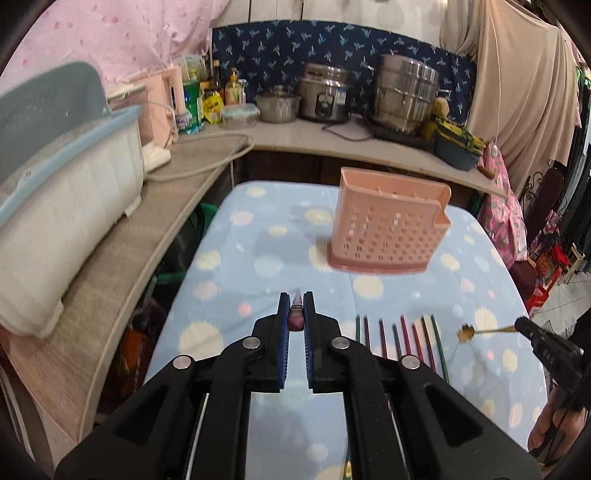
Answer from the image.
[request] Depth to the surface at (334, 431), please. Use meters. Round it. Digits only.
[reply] 0.18
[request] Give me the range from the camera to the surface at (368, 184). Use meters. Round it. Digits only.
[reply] 0.32
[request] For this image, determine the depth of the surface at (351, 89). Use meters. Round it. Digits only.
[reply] 0.81
